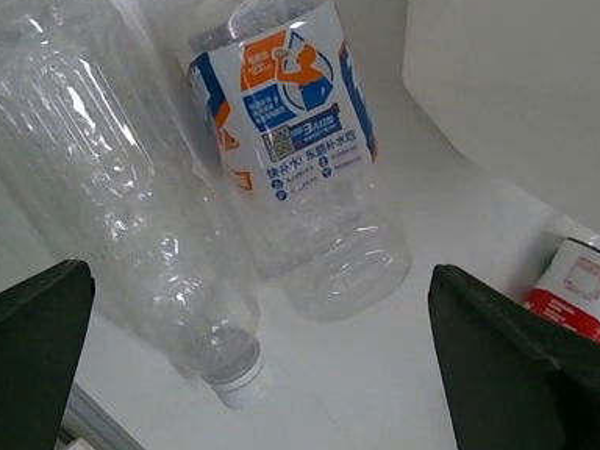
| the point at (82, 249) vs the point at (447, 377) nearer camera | the point at (447, 377) |
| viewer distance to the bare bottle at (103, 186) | 23.1 centimeters |
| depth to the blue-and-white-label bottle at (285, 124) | 24.0 centimeters |
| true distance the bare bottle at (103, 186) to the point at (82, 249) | 4.1 centimeters |
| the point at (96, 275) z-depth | 26.8 centimeters |
